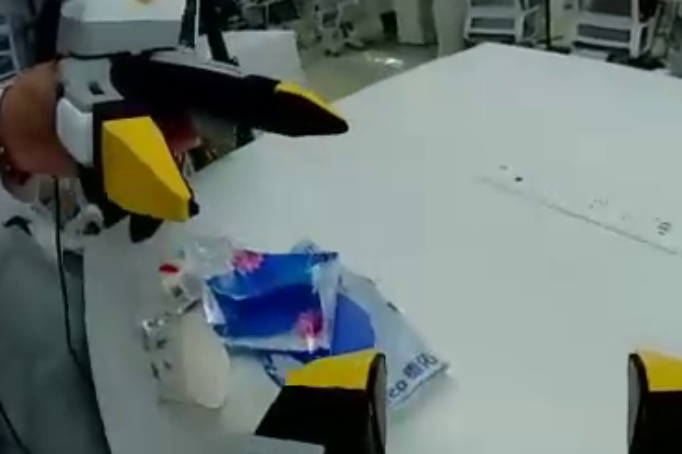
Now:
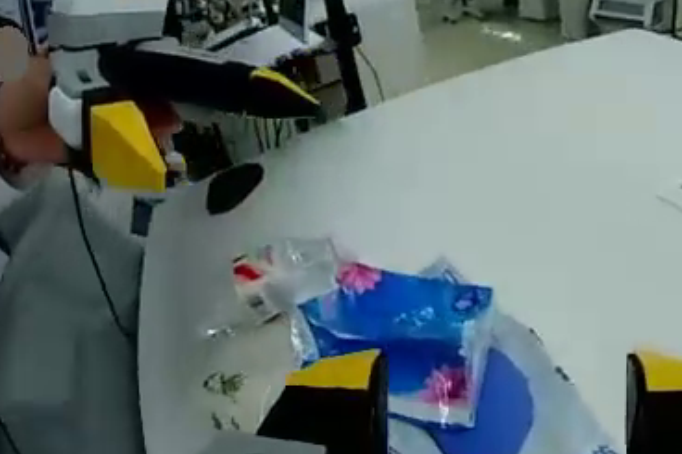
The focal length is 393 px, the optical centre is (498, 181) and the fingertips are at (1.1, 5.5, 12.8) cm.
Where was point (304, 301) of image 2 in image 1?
[209, 278]
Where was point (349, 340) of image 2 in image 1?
[242, 301]
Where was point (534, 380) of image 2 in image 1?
[373, 315]
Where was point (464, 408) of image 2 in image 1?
[322, 337]
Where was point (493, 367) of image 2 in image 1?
[343, 308]
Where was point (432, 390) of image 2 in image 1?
[302, 327]
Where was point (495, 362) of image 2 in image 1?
[344, 305]
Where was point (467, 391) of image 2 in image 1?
[323, 325]
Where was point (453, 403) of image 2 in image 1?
[316, 335]
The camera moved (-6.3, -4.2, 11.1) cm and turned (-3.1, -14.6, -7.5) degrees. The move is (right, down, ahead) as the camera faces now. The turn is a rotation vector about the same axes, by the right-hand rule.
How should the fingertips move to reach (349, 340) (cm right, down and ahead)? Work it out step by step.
In image 1: (242, 301)
Lens distortion: large, but it mostly cancels out here
Without the rotation = (242, 301) rotated by (3.1, 14.6, 7.5) degrees = (359, 242)
Parallax in y = 242 - 340 = -98 px
Pixels from centre = 242 - 181 = 61 px
Depth = (focal length * move down - pixels from centre * move ahead) / parallax = (393 * (-4.2) - 61 * 11.1) / (-98) = (-1650.6 - 677.1) / (-98) = -2327.7 / (-98) = 23.8 cm
Right of the camera: about -10.1 cm
Down from the camera: about 10.8 cm
From the fingertips = (right, down, depth) - fingertips = (-10.1, 10.8, 23.8) - (1.1, 5.5, 12.8) = (-11.2, 5.3, 11.0) cm
Would closing now pinch that exact spot? no
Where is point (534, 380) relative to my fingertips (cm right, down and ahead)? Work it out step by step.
In image 1: (373, 315)
Lens distortion: too large to triangulate
Estimated depth: about 23.4 cm
Right of the camera: about 2.4 cm
Down from the camera: about 13.2 cm
From the fingertips = (right, down, depth) - fingertips = (2.4, 13.2, 23.4) - (1.1, 5.5, 12.8) = (1.3, 7.7, 10.6) cm
Would closing now pinch that exact spot? no
